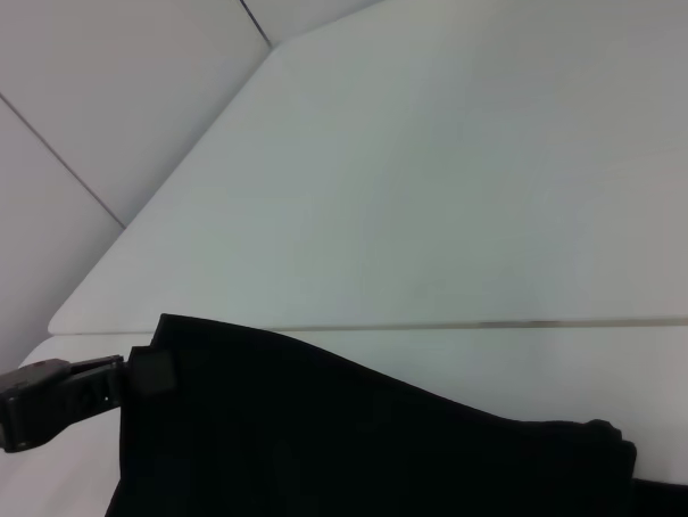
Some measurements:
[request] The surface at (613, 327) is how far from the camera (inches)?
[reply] 14.2 in
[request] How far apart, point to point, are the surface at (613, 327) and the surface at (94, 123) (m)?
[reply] 0.699 m
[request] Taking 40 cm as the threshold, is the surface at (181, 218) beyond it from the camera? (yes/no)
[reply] Yes
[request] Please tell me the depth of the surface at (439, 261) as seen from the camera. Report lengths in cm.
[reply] 47.8 cm
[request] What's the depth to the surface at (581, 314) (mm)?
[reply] 377 mm
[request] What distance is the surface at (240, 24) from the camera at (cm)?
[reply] 103.1 cm
